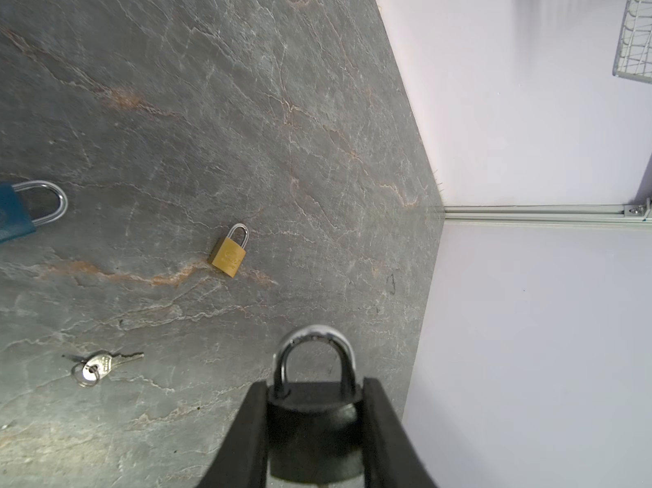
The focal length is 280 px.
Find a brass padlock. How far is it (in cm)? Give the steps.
Location: (228, 252)
Edges: (220, 269), (243, 224)
Size in the image = sqrt((243 - 220)^2 + (269 - 224)^2) = 51 px
Real size: about 4.4 cm
Depth = focal length * real size / size in the image = 280 * 4.4 / 51 = 24.2 cm
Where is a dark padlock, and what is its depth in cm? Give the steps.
Location: (313, 409)
Edges: (267, 405), (357, 404)
Size in the image = sqrt((357 - 267)^2 + (405 - 404)^2) = 90 px
Real size: about 2.7 cm
Depth = focal length * real size / size in the image = 280 * 2.7 / 90 = 8.4 cm
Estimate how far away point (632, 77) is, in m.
0.28
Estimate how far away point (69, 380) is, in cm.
16.1
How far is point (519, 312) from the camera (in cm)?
62.2
